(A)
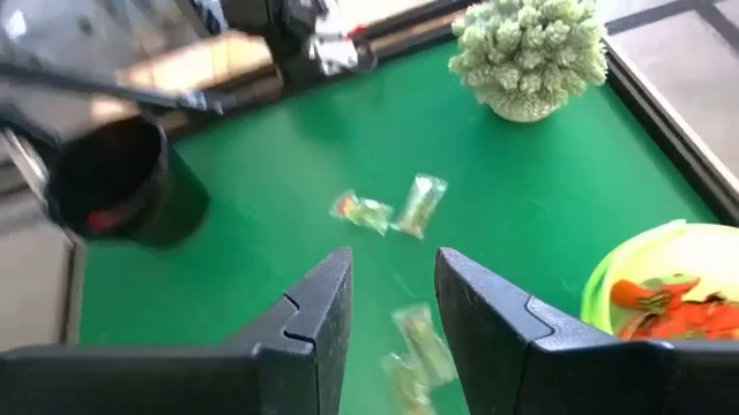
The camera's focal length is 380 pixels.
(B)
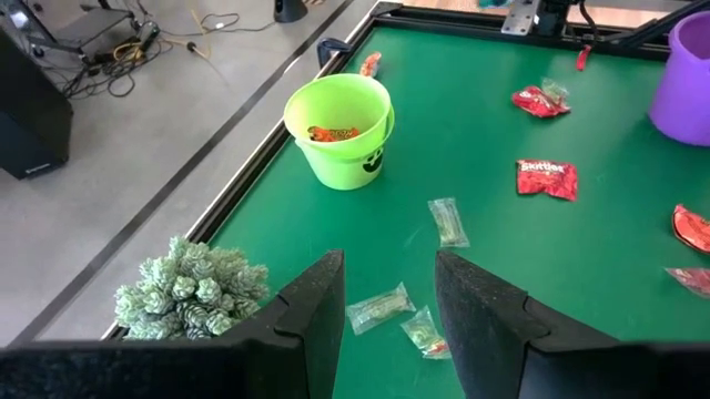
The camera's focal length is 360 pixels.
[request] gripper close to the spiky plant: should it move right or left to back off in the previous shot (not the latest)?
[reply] left
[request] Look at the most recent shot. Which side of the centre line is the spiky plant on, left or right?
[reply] left
